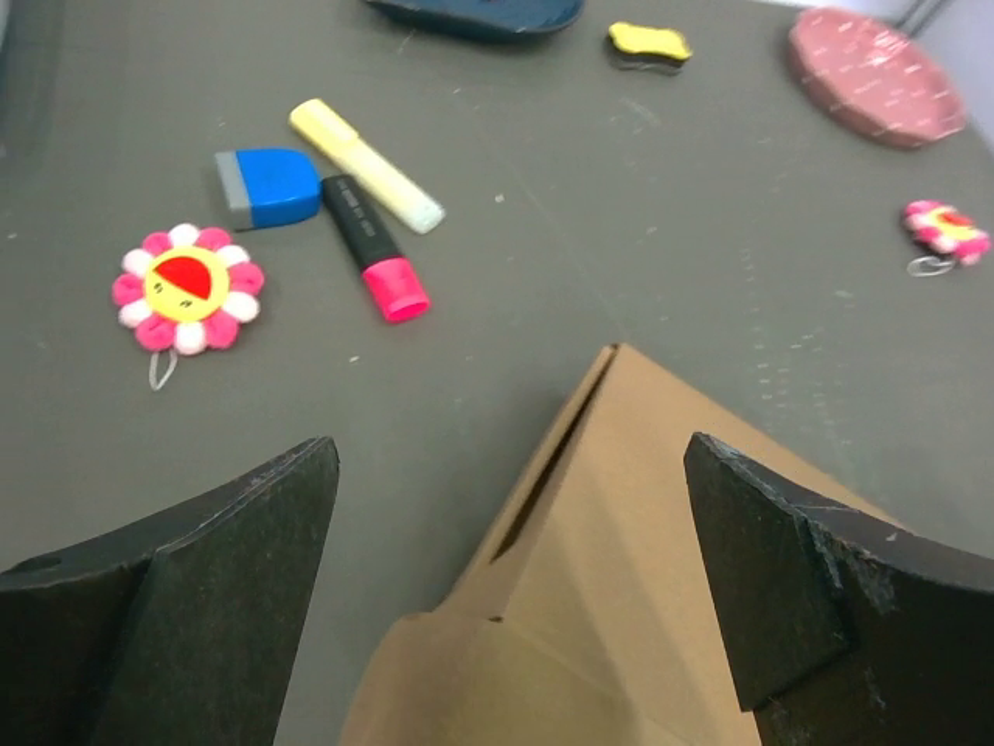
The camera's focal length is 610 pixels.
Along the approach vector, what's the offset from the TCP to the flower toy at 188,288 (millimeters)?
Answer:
Approximately 141 mm.
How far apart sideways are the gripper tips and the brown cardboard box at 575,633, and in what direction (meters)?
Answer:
Best guess: 0.018 m right.
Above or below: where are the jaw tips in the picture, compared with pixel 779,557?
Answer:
The jaw tips appear above pixel 779,557 in the picture.
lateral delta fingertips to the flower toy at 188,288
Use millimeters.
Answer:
That's 158 mm left.
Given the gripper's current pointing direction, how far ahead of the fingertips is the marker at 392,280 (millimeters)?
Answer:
Still 173 mm.
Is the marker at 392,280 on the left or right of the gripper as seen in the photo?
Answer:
My answer: left.
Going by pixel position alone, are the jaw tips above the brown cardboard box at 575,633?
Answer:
Yes.
